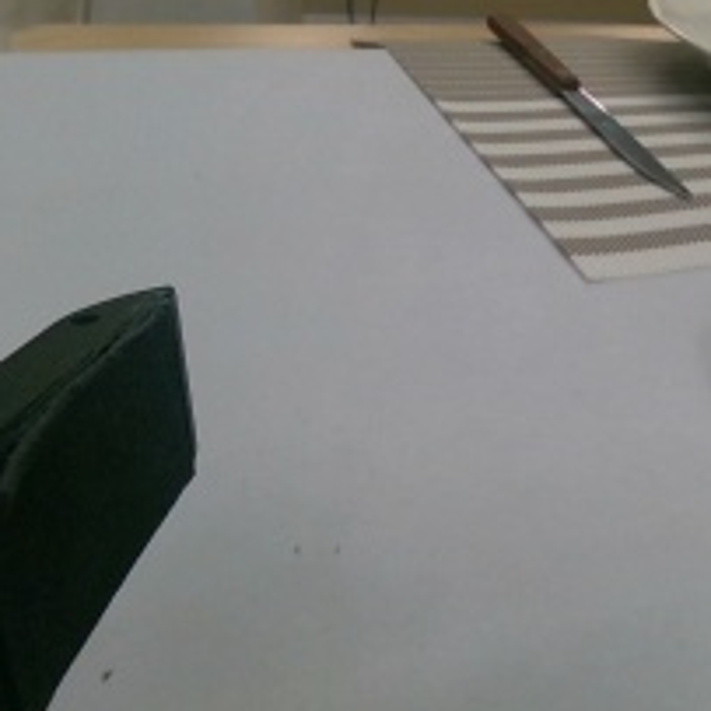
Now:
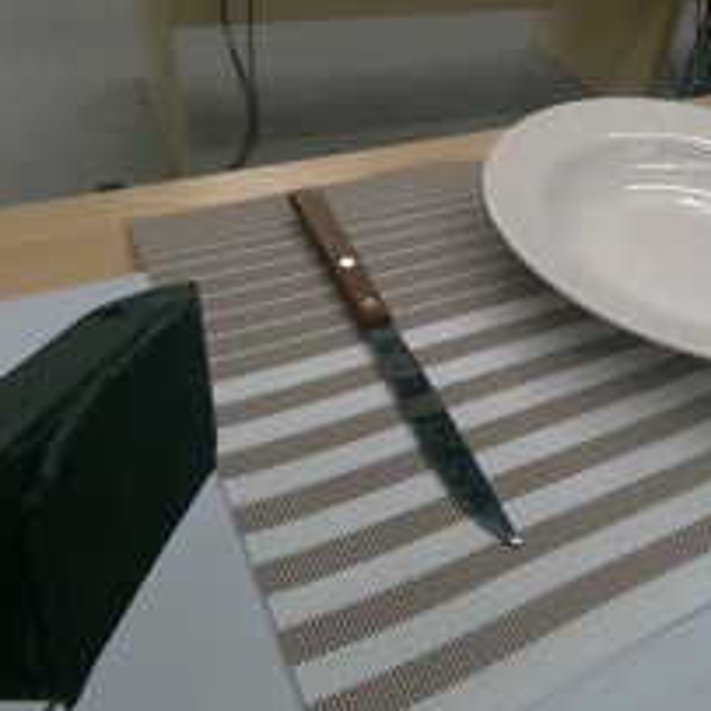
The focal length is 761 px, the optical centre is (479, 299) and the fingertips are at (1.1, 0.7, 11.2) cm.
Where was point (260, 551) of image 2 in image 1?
[507, 174]
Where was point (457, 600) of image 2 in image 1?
[652, 216]
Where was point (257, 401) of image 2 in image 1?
[486, 114]
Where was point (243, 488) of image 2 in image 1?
[486, 148]
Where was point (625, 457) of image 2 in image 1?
out of view
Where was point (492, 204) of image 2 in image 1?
[661, 17]
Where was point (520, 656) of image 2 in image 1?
[700, 245]
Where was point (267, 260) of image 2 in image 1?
[476, 54]
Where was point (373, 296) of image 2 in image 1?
[566, 70]
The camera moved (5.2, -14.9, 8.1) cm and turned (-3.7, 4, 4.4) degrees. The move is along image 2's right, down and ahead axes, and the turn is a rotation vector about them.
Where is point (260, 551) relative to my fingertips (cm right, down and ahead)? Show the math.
Match in image 1: (507, 174)
Lens distortion: small
With the camera's turn undone = (507, 174) rotated by (3.7, -4, -4.4) degrees = (442, 123)
Parallax in y = 123 - 551 = -428 px
Pixels from centre = 123 - 299 = -176 px
Depth = (focal length × move down - pixels from centre × move ahead) / parallax = (761 × (-14.9) - (-176) × 8.1) / (-428) = (-11338.9 - (-1425.6)) / (-428) = -9913.3 / (-428) = 23.2 cm
Right of the camera = (x - centre x) × depth / focal length = (260 - 479) × 23.2 / 761 = -6.7 cm
Down from the camera = (y - centre y) × depth / focal length = (551 - 299) × 23.2 / 761 = 7.7 cm
From the fingertips = (right, down, depth) - fingertips = (-6.7, 7.7, 23.2) - (1.1, 0.7, 11.2) = (-7.8, 7.0, 12.0) cm
Would the fingertips close on that exact spot? no
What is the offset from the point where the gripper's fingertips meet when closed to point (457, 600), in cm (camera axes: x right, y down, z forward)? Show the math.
Match in image 1: (652, 216)
Lens distortion: small
With the camera's turn undone = (652, 216) rotated by (3.7, -4, -4.4) degrees = (590, 156)
Parallax in y = 156 - 600 = -444 px
Pixels from centre = 156 - 299 = -143 px
Depth = (focal length × move down - pixels from centre × move ahead) / parallax = (761 × (-14.9) - (-143) × 8.1) / (-444) = (-11338.9 - (-1158.3)) / (-444) = -10180.6 / (-444) = 22.9 cm
Right of the camera = (x - centre x) × depth / focal length = (457 - 479) × 22.9 / 761 = -0.7 cm
Down from the camera = (y - centre y) × depth / focal length = (600 - 299) × 22.9 / 761 = 9.1 cm
From the fingertips = (right, down, depth) - fingertips = (-0.7, 9.1, 22.9) - (1.1, 0.7, 11.2) = (-1.8, 8.4, 11.7) cm
Would the fingertips close on that exact spot? no
